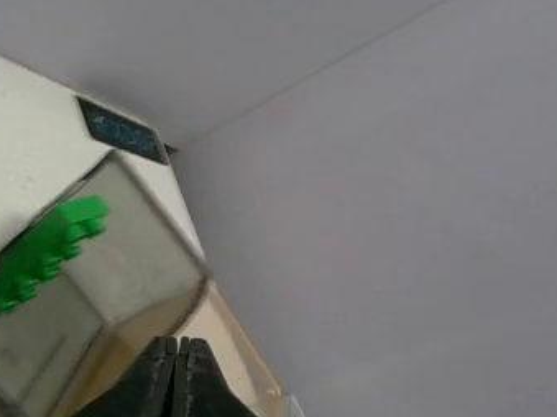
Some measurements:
camera to the spot at x=393, y=311 distance pls Answer: 51.9 cm
camera to the spot at x=266, y=48 distance pls Answer: 49.6 cm
camera to the spot at x=193, y=286 distance pls Answer: 31.9 cm
camera to the spot at x=150, y=168 distance pls Answer: 48.9 cm
camera to the spot at x=439, y=5 distance pls Answer: 53.8 cm
camera to the spot at x=235, y=242 distance pls Answer: 56.8 cm
